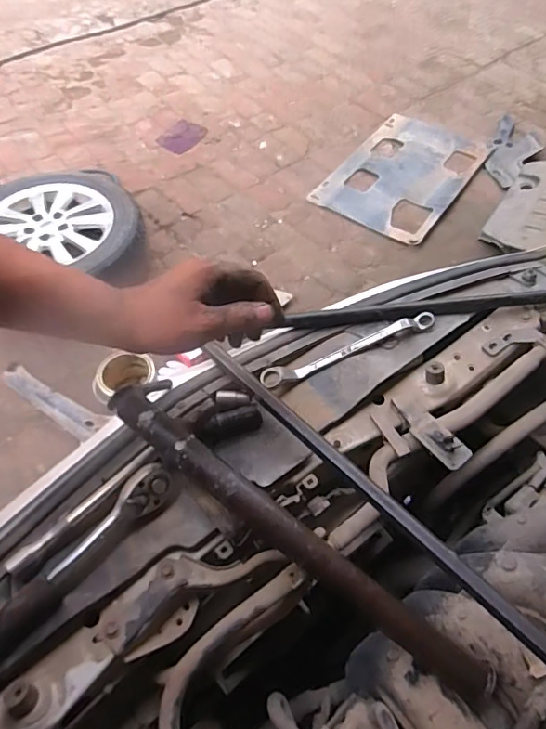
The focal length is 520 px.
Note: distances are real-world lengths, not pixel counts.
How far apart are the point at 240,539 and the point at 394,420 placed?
21.4 centimetres

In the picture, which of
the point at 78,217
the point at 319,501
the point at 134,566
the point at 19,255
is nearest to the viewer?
the point at 19,255

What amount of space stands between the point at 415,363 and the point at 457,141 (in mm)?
1904

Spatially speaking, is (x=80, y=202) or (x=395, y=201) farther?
(x=395, y=201)

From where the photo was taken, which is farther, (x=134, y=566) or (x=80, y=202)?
(x=80, y=202)

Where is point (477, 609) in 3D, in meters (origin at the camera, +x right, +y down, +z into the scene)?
(0.195, 0.234, 0.486)

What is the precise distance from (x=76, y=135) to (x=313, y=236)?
3.980ft

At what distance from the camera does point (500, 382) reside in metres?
0.613

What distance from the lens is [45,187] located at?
1.819m

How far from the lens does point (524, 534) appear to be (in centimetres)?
53.9

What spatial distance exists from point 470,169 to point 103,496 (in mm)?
2020

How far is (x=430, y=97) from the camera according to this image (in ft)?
7.818

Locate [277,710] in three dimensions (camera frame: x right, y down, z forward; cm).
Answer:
(0.5, 36.5, 54.0)

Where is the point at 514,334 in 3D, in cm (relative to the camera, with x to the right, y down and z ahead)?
(30.3, -3.7, 64.4)

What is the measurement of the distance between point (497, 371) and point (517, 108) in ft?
7.191

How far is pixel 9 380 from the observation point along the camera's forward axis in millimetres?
1538

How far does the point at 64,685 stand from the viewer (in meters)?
0.448

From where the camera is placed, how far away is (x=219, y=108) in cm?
240.2

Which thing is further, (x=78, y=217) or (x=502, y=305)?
(x=78, y=217)

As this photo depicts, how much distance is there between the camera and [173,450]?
49.0 centimetres

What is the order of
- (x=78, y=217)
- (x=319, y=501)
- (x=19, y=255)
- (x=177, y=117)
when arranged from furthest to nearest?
1. (x=177, y=117)
2. (x=78, y=217)
3. (x=319, y=501)
4. (x=19, y=255)

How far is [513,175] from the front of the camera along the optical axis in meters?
1.988

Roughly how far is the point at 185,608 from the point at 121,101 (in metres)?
2.537
